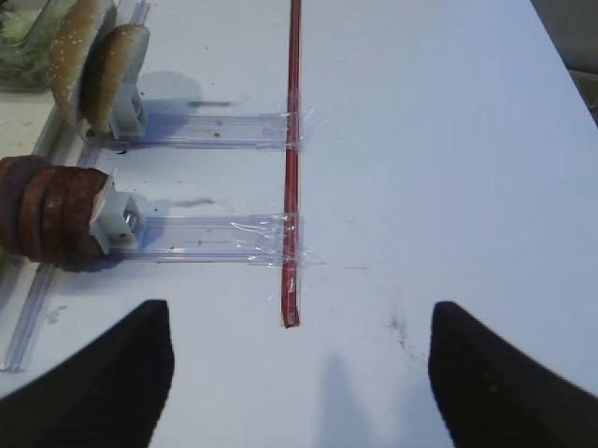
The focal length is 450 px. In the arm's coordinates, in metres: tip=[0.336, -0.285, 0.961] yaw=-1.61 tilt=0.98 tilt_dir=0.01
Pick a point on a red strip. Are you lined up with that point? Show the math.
Red strip: at (292, 158)
Spot straight below the gripper: (318, 436)
Gap right in the image ≈ -0.017 m
Gap up in the image ≈ 0.208 m
Image right, in the arm's axes = (cos(yaw), sin(yaw)) = (cos(-1.61), sin(-1.61)) = (-0.039, -0.999)
Image up, in the arm's axes = (-sin(yaw), cos(yaw)) = (0.999, -0.039)
Move = gap right × image right + gap up × image up = -0.017 × (-0.039, -0.999) + 0.208 × (0.999, -0.039) = (0.208, 0.009) m
Target = tip + move = (0.336, -0.285) + (0.208, 0.009) = (0.544, -0.276) m
Length of the move = √(0.208² + 0.009²) = 0.208 m
Lined up (within 0.02 m)? 0.208 ≥ 0.02, so no
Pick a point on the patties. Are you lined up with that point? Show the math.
Patties: at (48, 210)
Spot straight below the gripper: (318, 436)
Gap right in the image ≈ -0.158 m
Gap up in the image ≈ 0.114 m
Image right, in the arm's axes = (cos(yaw), sin(yaw)) = (cos(-1.61), sin(-1.61)) = (-0.039, -0.999)
Image up, in the arm's axes = (-sin(yaw), cos(yaw)) = (0.999, -0.039)
Move = gap right × image right + gap up × image up = -0.158 × (-0.039, -0.999) + 0.114 × (0.999, -0.039) = (0.120, 0.153) m
Target = tip + move = (0.336, -0.285) + (0.120, 0.153) = (0.456, -0.132) m
Length of the move = √(0.120² + 0.153²) = 0.194 m
Lined up (within 0.02 m)? 0.194 ≥ 0.02, so no
